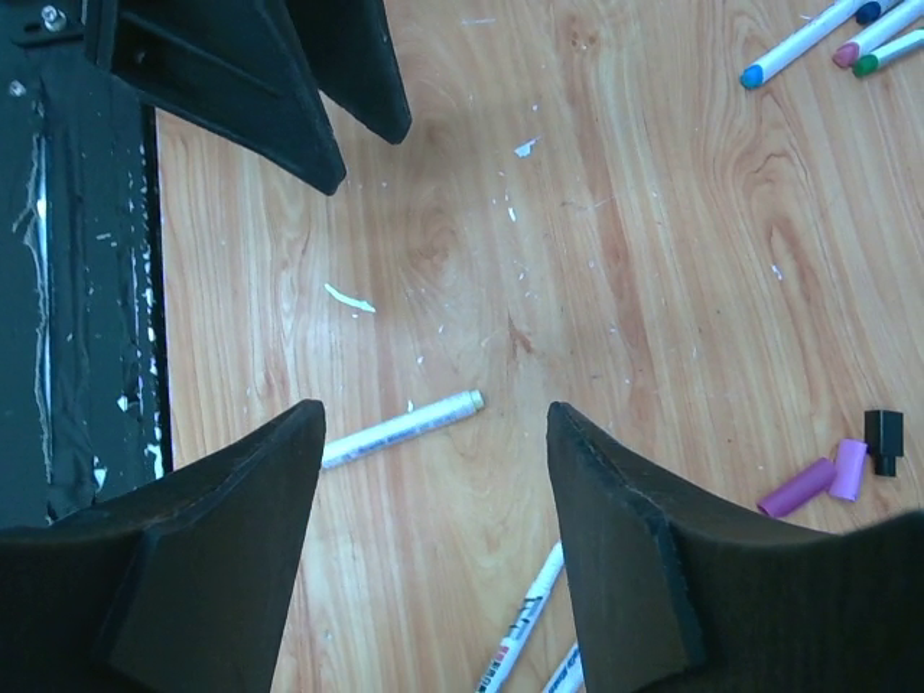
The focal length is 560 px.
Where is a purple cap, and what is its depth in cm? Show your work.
Position in the image: (852, 451)
Edge pixels: (842, 499), (854, 441)
Span in pixels = √((854 - 842)² + (499 - 441)²) = 59 px
Actual span ≈ 3.1 cm
Depth = focal length × actual span / span in pixels = 560 × 3.1 / 59 = 29.4 cm
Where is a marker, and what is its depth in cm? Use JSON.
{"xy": [816, 25], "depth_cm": 32.9}
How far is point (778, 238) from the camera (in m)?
0.316
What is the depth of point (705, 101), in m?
0.334
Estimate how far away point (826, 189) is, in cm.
32.0
